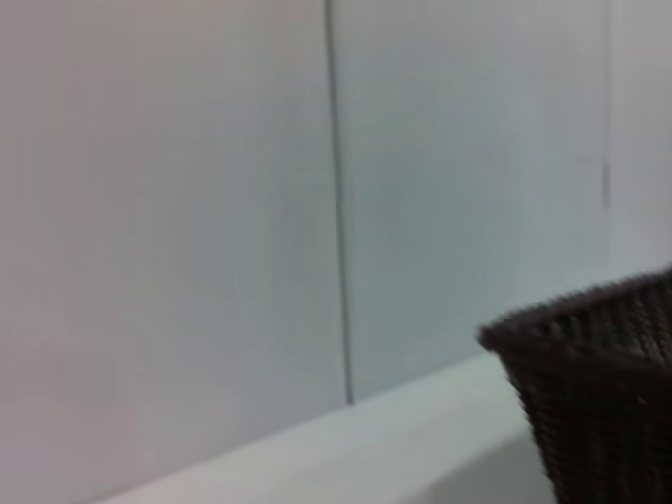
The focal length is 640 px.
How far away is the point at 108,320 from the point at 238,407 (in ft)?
0.386

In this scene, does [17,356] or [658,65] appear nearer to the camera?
[17,356]

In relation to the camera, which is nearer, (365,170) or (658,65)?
(365,170)

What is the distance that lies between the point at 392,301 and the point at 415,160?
4.61 inches

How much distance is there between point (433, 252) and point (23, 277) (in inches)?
12.55

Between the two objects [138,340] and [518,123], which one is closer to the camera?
[138,340]

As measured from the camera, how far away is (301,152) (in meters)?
0.451

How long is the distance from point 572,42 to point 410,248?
0.859 ft

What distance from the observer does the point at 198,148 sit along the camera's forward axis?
0.406 m

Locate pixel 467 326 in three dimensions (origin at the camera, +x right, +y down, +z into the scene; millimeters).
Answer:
(127, 65, 588)

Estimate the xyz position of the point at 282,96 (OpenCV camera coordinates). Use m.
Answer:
(-0.031, -0.108, 0.436)

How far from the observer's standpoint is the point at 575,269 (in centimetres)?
67.1

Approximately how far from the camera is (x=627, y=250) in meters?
0.727

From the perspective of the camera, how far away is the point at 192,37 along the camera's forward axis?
393 mm

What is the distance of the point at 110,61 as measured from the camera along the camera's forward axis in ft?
1.206

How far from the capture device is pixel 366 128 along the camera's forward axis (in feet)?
1.574

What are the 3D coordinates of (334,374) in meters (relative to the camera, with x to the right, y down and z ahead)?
(0.004, 0.094, 0.503)

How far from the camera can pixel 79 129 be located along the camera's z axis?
0.364 m

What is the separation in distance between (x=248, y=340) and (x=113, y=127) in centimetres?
16.9

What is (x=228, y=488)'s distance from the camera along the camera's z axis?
1.363 ft

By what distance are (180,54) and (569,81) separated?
1.272 ft
